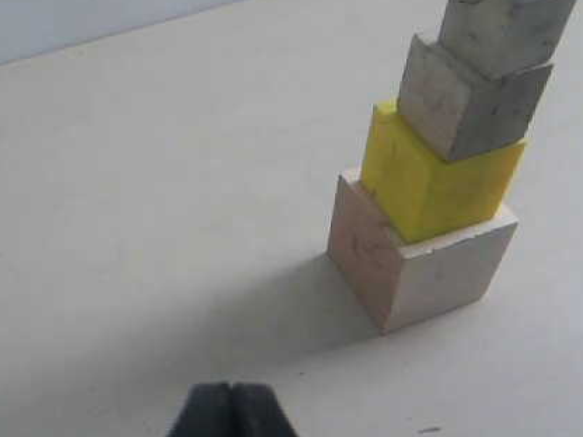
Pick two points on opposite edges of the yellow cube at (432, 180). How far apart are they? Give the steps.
Real size ~ 8.2 cm
Edges: (364, 159), (500, 202)
Size in pixels = sqrt((500 - 364)**2 + (202 - 159)**2) = 143 px
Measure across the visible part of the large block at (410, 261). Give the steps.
Real size ~ 10.9 cm
Edges: (328, 242), (491, 280)
Size in pixels = sqrt((491 - 328)**2 + (280 - 242)**2) = 167 px
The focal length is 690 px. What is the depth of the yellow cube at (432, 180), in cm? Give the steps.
Distance = focal length * real size / size in pixels = 690 * 8.2 / 143 = 39.6 cm
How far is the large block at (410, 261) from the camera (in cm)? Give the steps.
Distance = focal length * real size / size in pixels = 690 * 10.9 / 167 = 45.0 cm
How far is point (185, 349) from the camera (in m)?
0.45
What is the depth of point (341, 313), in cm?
46.9
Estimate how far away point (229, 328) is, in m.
0.46
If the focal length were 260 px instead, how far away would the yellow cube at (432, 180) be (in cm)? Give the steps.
Distance = focal length * real size / size in pixels = 260 * 8.2 / 143 = 14.9 cm
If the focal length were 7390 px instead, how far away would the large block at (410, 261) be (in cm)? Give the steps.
Distance = focal length * real size / size in pixels = 7390 * 10.9 / 167 = 482.3 cm
